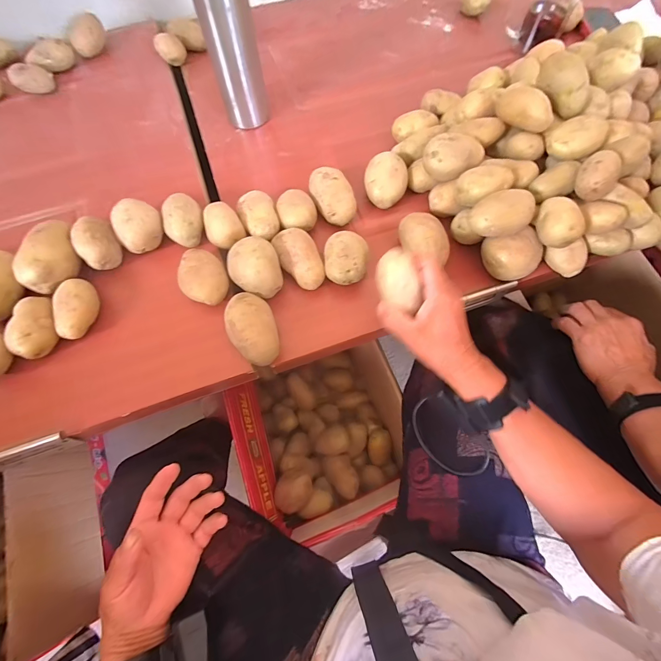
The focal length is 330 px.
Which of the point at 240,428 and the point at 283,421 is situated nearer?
the point at 240,428

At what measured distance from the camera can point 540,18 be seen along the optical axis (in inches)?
23.28

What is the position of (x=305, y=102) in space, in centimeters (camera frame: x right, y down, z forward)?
(-4.5, -41.5, 60.5)

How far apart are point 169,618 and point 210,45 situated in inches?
26.58

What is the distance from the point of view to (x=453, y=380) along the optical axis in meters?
0.325

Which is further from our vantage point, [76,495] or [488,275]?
[76,495]

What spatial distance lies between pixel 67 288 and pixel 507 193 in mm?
525

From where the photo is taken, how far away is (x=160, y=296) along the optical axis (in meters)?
0.453

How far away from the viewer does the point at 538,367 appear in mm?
522

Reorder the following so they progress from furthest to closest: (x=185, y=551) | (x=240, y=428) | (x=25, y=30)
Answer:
1. (x=25, y=30)
2. (x=240, y=428)
3. (x=185, y=551)

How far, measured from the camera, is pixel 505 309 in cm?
57.1

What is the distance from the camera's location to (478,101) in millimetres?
455

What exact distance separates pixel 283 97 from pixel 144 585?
0.718 m

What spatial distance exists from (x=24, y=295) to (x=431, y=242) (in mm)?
511

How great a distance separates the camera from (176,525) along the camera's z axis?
12.92 inches

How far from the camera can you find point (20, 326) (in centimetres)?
37.3

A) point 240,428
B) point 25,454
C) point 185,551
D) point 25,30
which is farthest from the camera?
point 25,30

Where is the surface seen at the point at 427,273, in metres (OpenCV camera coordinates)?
(0.097, -0.057, 0.333)

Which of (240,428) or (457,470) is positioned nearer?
(457,470)

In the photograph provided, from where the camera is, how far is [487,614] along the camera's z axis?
28.1cm

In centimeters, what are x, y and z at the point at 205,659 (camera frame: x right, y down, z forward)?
(-11.0, 28.9, 29.2)

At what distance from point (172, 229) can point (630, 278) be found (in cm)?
82.4

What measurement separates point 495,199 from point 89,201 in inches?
22.15
